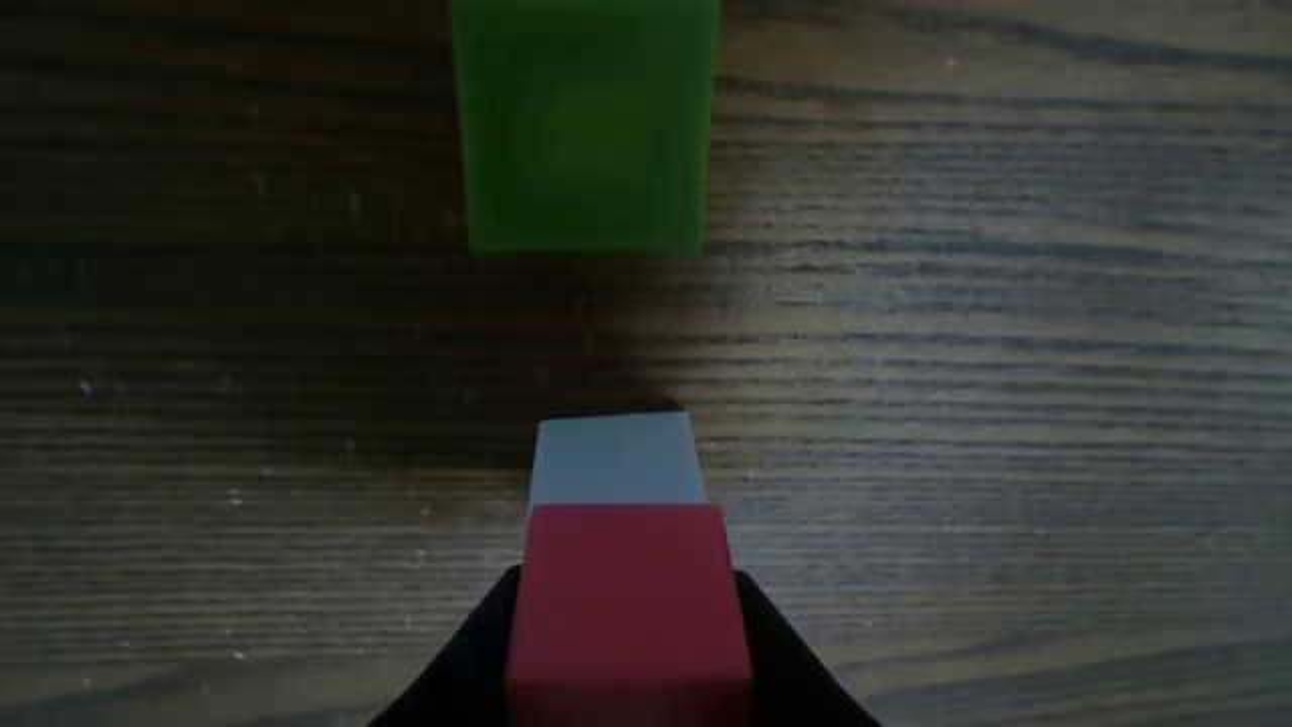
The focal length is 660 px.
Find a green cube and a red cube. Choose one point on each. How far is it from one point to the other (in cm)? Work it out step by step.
Green cube: pixel (586, 71), depth: about 6.5 cm
Red cube: pixel (630, 653), depth: about 7.0 cm
Difference in the image plane: about 6.0 cm
Depth difference = 7.0 - 6.5 = 0.5 cm
Total distance = sqrt(difference in the image plane^2 + depth difference^2) = sqrt(6.0^2 + 0.5^2) = 6.0 cm
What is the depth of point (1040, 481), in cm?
12.6
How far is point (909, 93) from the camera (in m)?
0.093
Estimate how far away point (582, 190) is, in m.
0.070
